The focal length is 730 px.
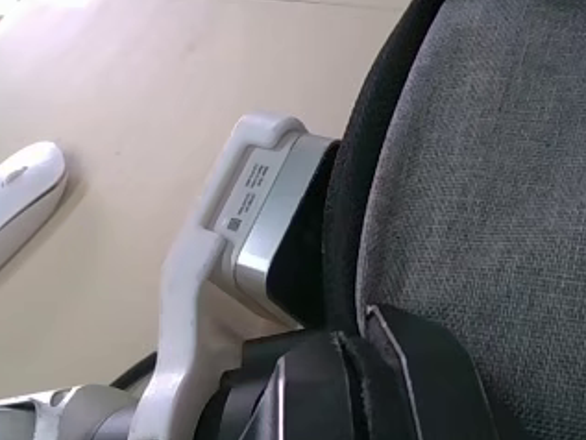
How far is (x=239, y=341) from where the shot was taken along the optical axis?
0.505 feet

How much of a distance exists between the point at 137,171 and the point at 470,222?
297 millimetres

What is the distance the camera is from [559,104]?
0.12m

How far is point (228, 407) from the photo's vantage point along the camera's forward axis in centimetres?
13.6

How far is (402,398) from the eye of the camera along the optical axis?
0.239 ft

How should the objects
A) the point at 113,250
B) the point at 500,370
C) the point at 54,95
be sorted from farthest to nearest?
the point at 54,95 → the point at 113,250 → the point at 500,370

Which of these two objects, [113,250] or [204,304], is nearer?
[204,304]

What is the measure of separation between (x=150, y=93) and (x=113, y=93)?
38 mm

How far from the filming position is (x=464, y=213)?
114 millimetres

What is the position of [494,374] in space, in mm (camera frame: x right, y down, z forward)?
(28, 21, 98)

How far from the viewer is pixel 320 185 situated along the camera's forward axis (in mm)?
151

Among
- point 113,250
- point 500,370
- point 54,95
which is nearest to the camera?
point 500,370

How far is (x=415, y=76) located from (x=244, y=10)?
0.996 feet

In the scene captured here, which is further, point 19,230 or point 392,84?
point 19,230

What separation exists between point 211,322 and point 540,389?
0.08 m

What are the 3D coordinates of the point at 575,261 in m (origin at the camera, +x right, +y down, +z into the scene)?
(0.038, 0.006, 0.098)

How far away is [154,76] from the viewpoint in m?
0.43

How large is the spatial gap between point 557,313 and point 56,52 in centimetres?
50.9

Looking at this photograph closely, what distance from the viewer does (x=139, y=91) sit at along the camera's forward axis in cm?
43.4

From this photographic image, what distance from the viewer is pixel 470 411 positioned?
0.225 feet

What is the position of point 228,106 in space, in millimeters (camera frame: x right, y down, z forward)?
(-33, -57, 373)

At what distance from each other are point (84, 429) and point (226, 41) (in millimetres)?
284

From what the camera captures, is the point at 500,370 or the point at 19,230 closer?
the point at 500,370
